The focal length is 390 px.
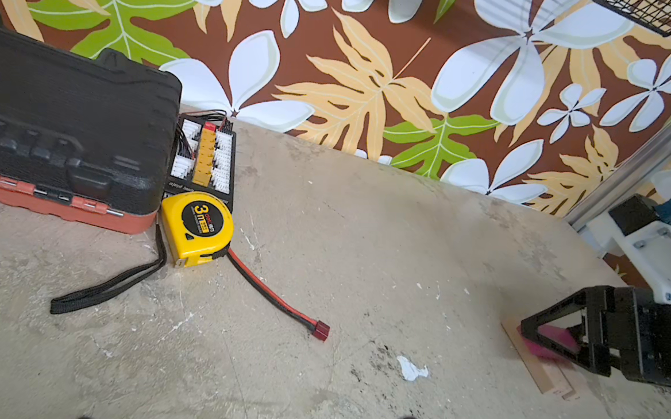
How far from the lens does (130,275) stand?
0.25 meters

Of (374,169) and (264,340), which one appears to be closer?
(264,340)

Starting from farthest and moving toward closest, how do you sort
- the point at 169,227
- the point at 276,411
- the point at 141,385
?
the point at 169,227 > the point at 276,411 > the point at 141,385

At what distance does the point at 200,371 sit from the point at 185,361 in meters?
0.01

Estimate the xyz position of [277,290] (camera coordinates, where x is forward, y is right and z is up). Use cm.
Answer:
(33.0, -5.2, -6.5)

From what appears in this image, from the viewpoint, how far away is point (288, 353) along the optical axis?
0.29 meters

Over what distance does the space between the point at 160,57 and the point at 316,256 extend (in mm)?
316

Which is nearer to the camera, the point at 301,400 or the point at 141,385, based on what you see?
the point at 141,385

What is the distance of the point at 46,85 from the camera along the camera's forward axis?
0.884 feet

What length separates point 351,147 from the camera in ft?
2.13

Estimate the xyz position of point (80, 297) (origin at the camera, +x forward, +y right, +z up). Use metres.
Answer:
(0.221, -0.165, -0.054)

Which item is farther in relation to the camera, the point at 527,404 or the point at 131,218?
the point at 527,404

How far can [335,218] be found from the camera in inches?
17.90

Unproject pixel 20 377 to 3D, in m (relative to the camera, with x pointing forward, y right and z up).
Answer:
(0.178, -0.173, -0.088)

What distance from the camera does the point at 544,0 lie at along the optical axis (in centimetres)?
59.2

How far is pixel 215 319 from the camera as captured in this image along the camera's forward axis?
0.28 meters

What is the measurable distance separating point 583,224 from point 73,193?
93.2 centimetres

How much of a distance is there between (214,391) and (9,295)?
14.2cm

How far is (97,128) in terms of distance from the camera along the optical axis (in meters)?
0.27

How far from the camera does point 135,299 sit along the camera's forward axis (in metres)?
0.25

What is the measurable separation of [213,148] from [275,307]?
179mm

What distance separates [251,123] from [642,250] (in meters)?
0.45

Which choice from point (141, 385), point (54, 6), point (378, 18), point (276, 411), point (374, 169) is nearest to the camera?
point (141, 385)
